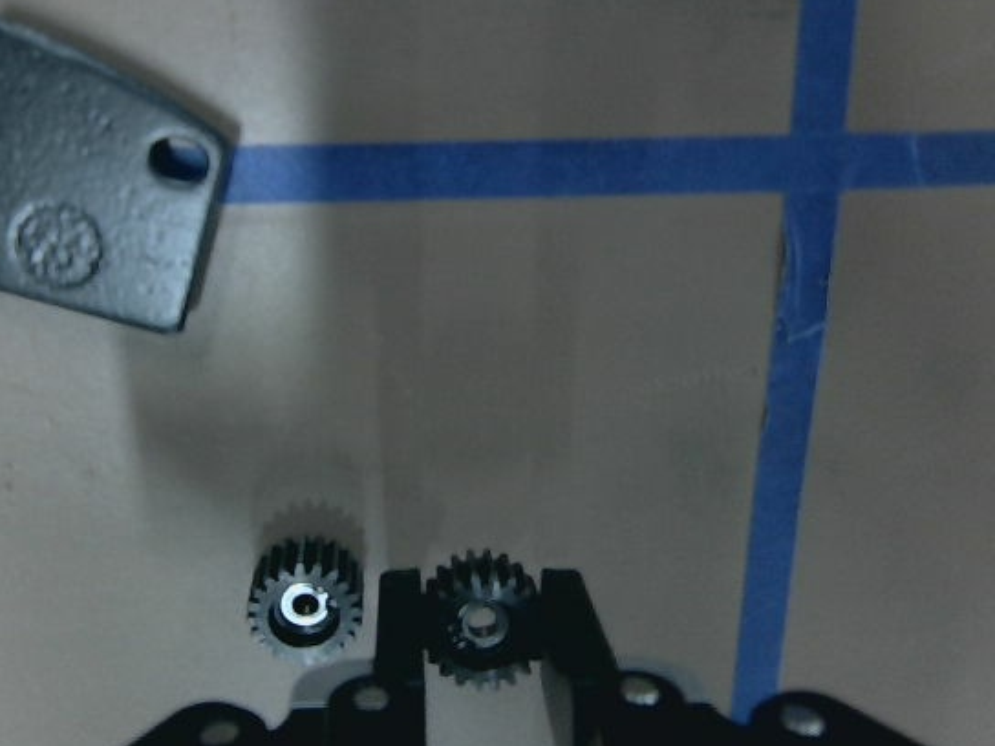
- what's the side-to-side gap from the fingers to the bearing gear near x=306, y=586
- Left 0.03 metres
